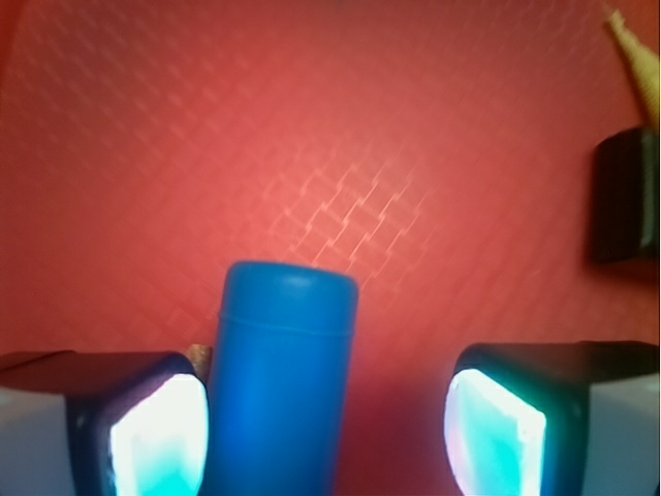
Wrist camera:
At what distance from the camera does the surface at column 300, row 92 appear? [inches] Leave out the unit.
4.8
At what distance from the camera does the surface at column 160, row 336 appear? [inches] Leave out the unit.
4.3
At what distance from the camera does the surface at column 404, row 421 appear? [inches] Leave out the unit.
4.3
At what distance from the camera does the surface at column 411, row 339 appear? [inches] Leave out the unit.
4.5
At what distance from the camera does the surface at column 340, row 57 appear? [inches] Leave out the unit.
5.0
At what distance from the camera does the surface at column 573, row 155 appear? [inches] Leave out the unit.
5.0
